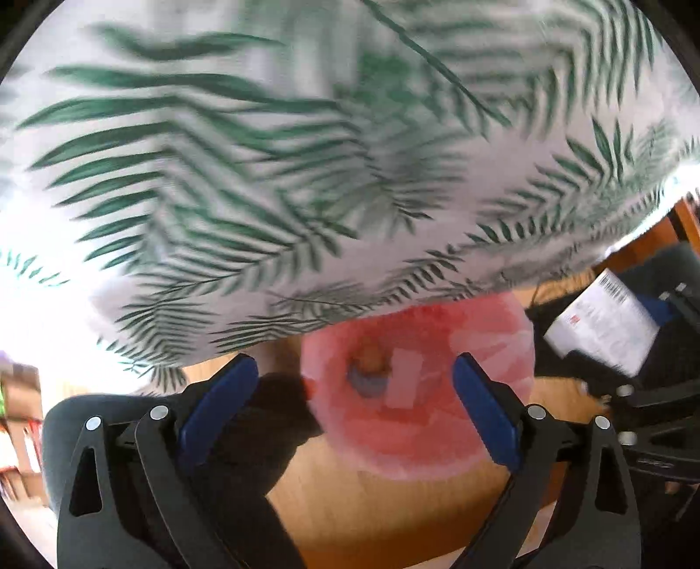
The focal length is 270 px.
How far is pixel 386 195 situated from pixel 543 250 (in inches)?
7.88

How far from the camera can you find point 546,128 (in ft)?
0.230

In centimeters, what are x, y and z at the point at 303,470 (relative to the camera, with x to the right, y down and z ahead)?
(-10.0, 42.0, 50.5)

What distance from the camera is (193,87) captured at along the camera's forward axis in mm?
44

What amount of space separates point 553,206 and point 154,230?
0.218 m

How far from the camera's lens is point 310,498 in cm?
47.8

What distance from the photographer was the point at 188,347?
0.207 meters

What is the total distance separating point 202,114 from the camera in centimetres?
5.2

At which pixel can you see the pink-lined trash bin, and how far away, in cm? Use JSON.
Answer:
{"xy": [437, 446], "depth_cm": 32.1}

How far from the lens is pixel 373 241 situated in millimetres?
146

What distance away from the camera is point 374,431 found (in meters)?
0.343

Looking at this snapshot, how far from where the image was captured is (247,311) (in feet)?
0.636

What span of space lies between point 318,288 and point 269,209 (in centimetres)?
9.4

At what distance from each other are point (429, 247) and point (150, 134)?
0.160 meters

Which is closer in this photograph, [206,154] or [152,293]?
[206,154]

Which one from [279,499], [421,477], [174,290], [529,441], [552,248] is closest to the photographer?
[529,441]

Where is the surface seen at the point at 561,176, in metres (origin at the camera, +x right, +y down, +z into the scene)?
(0.113, -0.058, 0.100)

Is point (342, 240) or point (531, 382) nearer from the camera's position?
point (342, 240)
